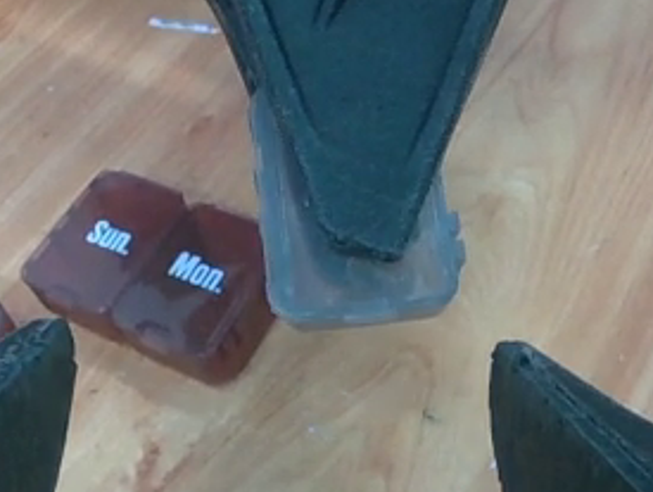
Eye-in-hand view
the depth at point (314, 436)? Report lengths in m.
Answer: It's roughly 0.214 m from the lens.
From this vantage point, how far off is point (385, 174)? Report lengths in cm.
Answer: Its depth is about 13.4 cm.
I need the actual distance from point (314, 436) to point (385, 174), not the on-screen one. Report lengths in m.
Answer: It comes to 0.097 m.
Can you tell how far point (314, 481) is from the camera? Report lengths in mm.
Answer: About 207 mm from the camera.
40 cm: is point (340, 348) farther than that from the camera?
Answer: No
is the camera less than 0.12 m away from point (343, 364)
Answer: No
